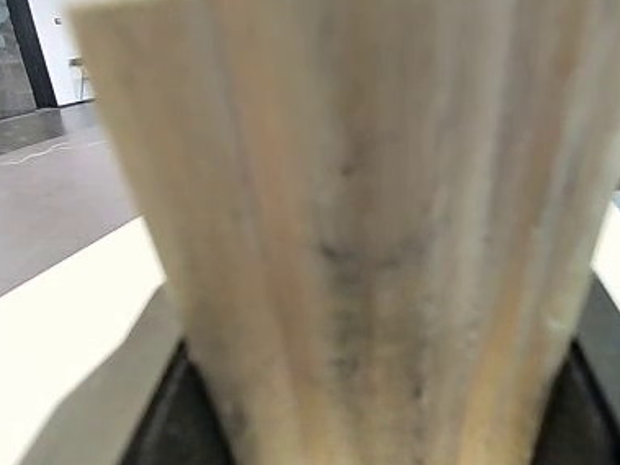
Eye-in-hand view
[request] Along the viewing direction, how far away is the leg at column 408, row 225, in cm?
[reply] 5.1 cm.
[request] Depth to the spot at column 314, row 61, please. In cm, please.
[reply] 4.8 cm.
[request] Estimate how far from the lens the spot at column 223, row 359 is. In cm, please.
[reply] 6.2 cm.
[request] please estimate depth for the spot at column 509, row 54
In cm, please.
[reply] 4.7 cm.
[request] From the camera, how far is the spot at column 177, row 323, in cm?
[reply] 6.7 cm.
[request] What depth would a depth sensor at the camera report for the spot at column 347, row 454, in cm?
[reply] 6.3 cm.
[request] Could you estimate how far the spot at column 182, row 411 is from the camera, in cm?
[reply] 6.2 cm.
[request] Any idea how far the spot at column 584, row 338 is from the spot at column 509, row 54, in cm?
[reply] 3.6 cm.
